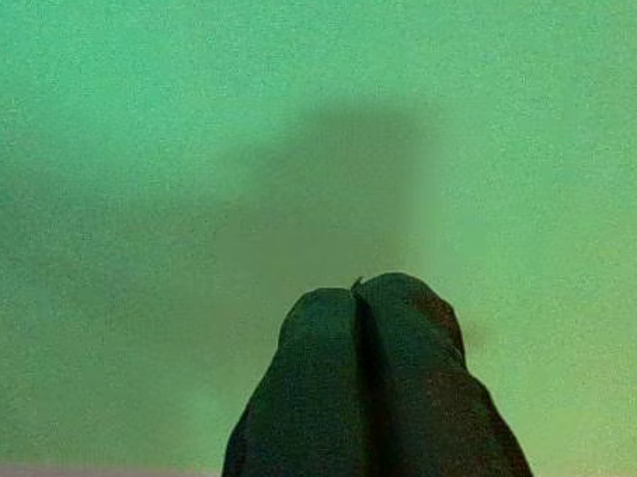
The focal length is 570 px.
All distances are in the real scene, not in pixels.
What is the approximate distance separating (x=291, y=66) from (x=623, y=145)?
12.3cm

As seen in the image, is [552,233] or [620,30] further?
[552,233]

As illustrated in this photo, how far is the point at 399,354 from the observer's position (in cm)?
7.2

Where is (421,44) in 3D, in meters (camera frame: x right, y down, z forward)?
(0.034, -0.065, 0.192)

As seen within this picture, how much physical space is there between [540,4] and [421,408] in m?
0.165

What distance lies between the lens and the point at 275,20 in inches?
7.44

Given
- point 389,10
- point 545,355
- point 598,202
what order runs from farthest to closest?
1. point 545,355
2. point 598,202
3. point 389,10

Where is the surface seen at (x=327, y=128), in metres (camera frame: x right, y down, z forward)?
(0.003, -0.040, 0.208)

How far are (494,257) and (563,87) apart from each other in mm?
71

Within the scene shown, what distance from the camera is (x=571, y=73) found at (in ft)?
0.642

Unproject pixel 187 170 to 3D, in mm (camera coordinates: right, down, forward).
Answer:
(-51, -26, 219)

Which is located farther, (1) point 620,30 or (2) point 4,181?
(2) point 4,181

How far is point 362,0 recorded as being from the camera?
7.30 inches

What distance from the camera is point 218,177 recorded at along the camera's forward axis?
0.220 m

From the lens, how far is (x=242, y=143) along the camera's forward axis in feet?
0.696

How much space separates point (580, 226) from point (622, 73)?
60mm

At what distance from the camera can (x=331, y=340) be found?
75 mm

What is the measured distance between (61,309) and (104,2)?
14.1cm

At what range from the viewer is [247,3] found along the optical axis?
0.613 ft

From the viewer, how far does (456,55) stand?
7.63 inches

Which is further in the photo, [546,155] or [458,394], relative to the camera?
[546,155]

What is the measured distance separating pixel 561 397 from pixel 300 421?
9.90 inches

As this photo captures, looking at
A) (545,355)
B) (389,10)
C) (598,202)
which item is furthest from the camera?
(545,355)
